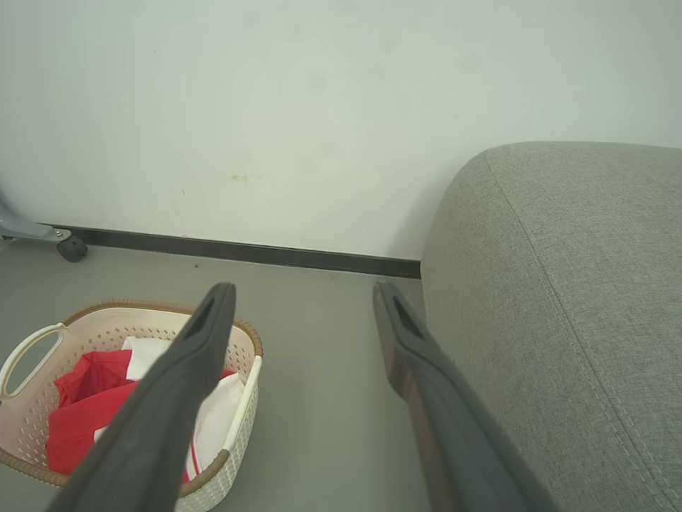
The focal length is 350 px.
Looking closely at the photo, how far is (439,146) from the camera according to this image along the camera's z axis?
0.582 m

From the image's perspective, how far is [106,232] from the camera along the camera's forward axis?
2.618ft

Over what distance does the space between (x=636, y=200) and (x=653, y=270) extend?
3.95 inches

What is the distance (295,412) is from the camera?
51.5 cm

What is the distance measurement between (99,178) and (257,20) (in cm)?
47.0

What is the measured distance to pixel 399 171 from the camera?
615 millimetres

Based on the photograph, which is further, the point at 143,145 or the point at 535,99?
the point at 143,145

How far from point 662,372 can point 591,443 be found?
0.059 meters

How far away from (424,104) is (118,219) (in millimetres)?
682

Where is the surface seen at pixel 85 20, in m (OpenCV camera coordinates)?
(-0.400, -0.371, 0.534)

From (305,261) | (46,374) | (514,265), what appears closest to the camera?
(514,265)

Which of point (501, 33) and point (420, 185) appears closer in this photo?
point (501, 33)

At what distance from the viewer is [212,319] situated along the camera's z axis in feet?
0.297

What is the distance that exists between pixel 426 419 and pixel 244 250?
74.0 centimetres

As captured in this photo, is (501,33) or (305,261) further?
(305,261)

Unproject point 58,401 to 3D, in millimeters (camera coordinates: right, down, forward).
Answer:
(-388, 199, 433)

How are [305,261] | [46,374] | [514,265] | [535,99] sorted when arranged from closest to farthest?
[514,265], [46,374], [535,99], [305,261]

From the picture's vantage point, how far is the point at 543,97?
1.693 feet

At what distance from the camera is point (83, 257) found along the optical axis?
30.71 inches

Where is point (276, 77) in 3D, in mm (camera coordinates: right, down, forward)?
(-100, -274, 553)

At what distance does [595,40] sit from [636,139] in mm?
156

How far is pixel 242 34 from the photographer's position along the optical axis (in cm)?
52.4

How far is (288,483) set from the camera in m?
0.438
